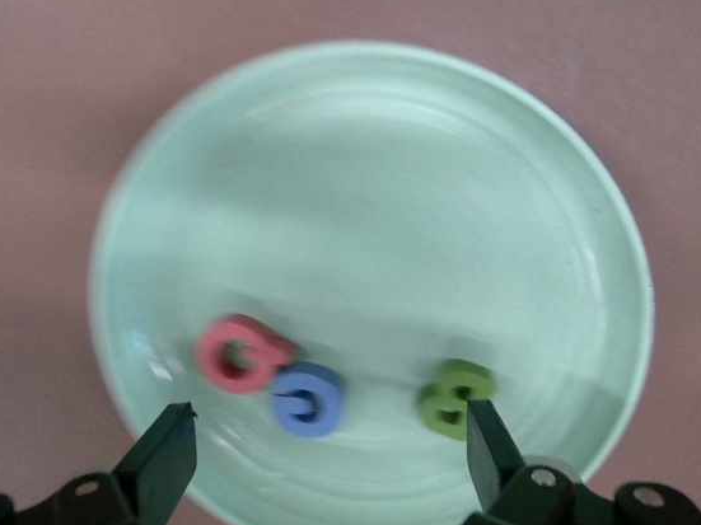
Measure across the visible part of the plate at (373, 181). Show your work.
True span: about 19.5 cm
Edges: (89, 289), (652, 289)
Span in the image = 652 - 89 = 563 px
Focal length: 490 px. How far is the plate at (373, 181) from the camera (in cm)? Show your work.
Distance from the camera = focal length * true span / span in the image = 490 * 19.5 / 563 = 17.0 cm
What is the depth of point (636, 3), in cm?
16.3
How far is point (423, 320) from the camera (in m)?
0.193
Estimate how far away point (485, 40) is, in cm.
17.0
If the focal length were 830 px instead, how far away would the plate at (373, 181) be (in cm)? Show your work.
Distance from the camera = focal length * true span / span in the image = 830 * 19.5 / 563 = 28.7 cm
